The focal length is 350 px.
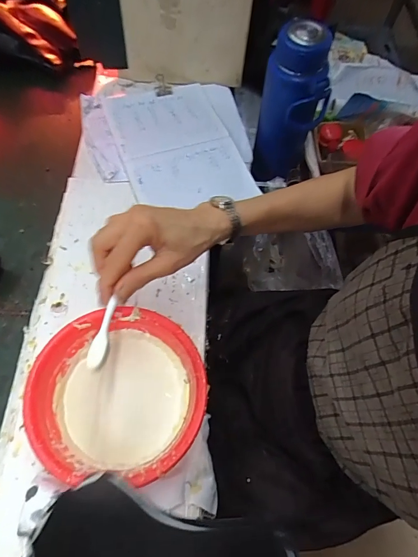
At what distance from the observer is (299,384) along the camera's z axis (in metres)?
0.464

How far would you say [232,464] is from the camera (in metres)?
0.494

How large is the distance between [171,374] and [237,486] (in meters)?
0.185

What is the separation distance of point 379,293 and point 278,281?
0.463 meters

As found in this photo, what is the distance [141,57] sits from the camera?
666 mm

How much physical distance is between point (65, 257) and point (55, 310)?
87 mm

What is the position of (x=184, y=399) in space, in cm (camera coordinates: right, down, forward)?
(-3.0, 14.9, 43.0)

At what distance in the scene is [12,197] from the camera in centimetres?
61.9

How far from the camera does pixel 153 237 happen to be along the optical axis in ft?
1.117

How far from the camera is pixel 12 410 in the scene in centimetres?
43.5

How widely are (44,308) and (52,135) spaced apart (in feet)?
1.233

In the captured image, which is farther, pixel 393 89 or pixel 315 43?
pixel 393 89

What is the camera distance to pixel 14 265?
550mm

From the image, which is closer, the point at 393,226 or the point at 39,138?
the point at 393,226

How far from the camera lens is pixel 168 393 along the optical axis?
445 mm

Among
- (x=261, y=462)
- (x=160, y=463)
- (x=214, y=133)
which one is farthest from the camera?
(x=214, y=133)

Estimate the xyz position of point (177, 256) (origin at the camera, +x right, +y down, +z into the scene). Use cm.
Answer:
(-3.1, -2.2, 35.3)

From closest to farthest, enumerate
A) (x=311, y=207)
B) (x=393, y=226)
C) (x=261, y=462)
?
(x=393, y=226)
(x=311, y=207)
(x=261, y=462)

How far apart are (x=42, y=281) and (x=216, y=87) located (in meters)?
0.504

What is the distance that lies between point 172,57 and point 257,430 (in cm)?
67.8

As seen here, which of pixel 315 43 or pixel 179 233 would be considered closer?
pixel 179 233

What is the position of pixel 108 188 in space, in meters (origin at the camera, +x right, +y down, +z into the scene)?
(-0.169, -0.152, 0.592)

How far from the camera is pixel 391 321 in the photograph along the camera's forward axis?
0.839 ft
